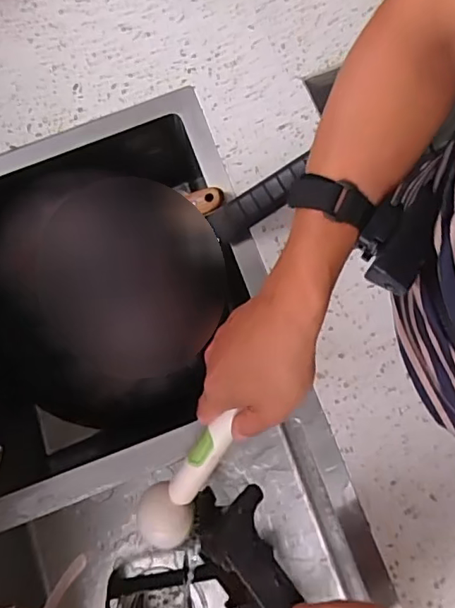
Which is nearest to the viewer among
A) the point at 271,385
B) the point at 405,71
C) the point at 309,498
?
the point at 405,71

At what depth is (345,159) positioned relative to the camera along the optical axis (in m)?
0.36

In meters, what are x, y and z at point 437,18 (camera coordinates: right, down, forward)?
(0.133, -0.182, 0.315)

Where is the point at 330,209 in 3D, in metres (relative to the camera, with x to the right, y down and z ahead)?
(0.071, -0.068, 0.364)

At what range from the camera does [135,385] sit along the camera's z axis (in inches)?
22.79

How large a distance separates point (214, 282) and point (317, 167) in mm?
212

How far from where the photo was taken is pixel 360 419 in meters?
0.53

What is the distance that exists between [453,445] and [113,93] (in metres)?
0.51

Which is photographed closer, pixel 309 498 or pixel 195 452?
pixel 195 452

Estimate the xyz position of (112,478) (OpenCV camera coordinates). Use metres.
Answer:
(-0.113, 0.163, 0.539)

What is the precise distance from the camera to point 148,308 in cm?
55.3

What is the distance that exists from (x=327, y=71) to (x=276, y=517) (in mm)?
560

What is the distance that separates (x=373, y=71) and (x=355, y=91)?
0.02 meters

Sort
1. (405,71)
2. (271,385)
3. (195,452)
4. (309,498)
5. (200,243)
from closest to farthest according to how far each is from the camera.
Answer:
(405,71), (271,385), (195,452), (200,243), (309,498)

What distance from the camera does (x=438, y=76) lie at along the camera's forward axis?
0.34m

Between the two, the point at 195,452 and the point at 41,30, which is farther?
the point at 41,30

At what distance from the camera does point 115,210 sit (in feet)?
1.73

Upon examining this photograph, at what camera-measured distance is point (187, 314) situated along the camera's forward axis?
55.9 centimetres

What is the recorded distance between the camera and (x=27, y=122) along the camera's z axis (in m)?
0.57

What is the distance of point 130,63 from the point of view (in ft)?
1.88

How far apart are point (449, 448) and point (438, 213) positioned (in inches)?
10.29

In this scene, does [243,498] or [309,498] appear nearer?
[243,498]

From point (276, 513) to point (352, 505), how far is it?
0.739 feet
